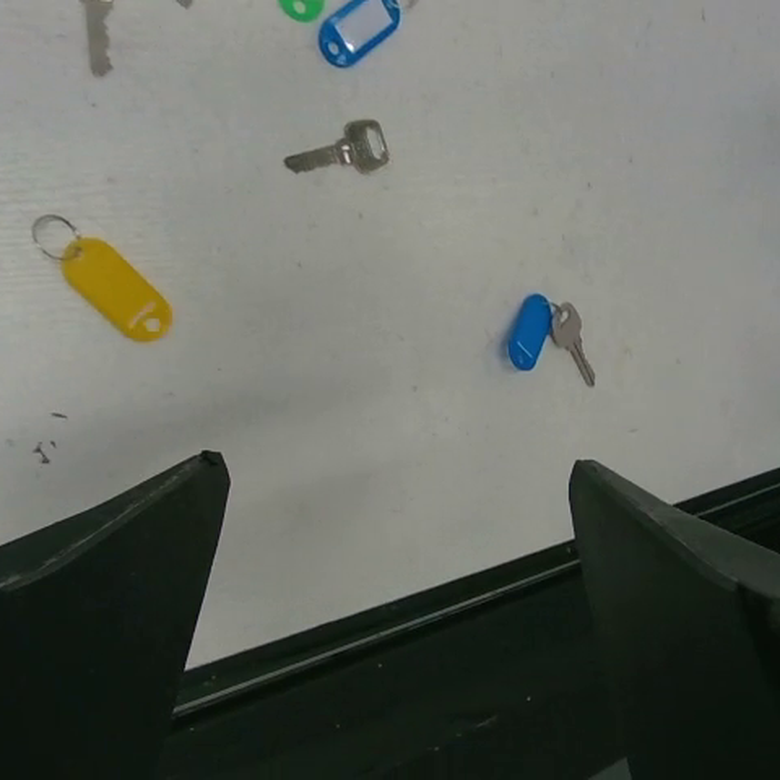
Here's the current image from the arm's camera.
Prompt: To crop the small silver key seen at (363,150) out of this picture while leaving the yellow tag seen at (96,268) in, which edge, left or right, should the crop come from?
Response: right

Prompt: Tracing a straight line with your finger from the yellow tag seen at (96,268) toward the small silver key seen at (363,150), do you move left or right?
Response: right

Prompt: In top-left-origin pixel coordinates, would checking whether the y of the small silver key seen at (363,150) exceeds the y of the yellow tag seen at (96,268) return true?
Response: no

